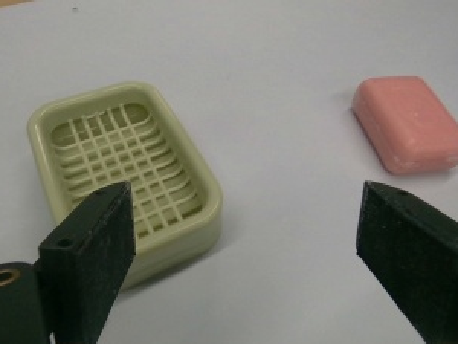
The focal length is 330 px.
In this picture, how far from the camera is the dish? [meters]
About 0.203 m from the camera.
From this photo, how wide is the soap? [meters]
0.055 m
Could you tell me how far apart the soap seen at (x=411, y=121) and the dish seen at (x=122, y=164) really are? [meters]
Roughly 0.194 m in a straight line.
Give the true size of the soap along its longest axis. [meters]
Probably 0.080 m.
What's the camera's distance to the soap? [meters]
Depth: 0.224 m.
